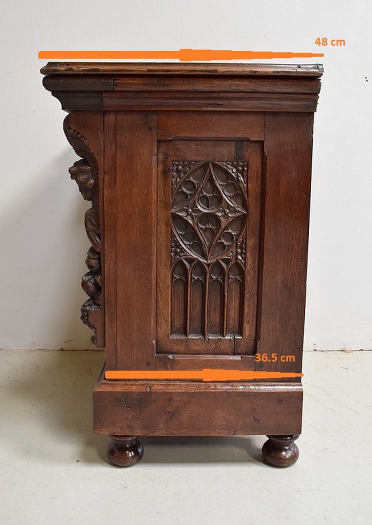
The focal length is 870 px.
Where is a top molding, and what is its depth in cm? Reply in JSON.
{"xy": [183, 68], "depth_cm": 148.1}
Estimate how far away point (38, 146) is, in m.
2.148
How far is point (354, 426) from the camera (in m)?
1.766
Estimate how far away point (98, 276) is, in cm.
160.0
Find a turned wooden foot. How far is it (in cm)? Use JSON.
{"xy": [280, 450], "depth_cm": 160.3}
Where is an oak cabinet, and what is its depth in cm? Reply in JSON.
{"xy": [195, 242], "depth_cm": 157.8}
